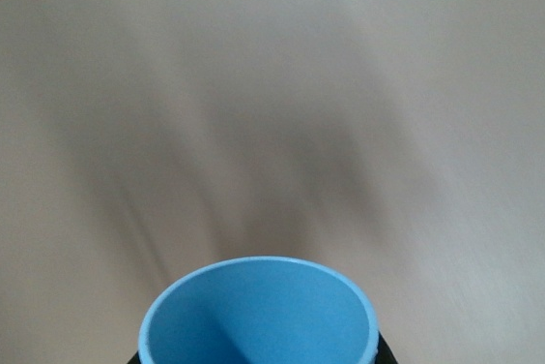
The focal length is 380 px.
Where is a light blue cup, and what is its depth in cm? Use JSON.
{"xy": [258, 345], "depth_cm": 15.9}
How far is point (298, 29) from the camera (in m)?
0.262
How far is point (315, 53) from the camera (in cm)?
26.0
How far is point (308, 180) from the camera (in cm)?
26.6
